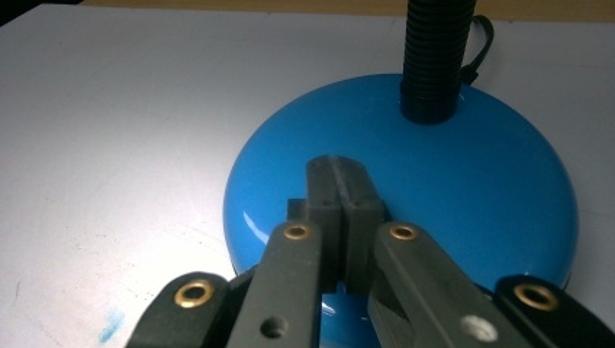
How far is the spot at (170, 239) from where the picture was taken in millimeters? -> 157 millimeters
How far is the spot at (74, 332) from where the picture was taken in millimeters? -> 135 millimeters
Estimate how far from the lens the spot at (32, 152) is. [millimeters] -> 226 millimeters
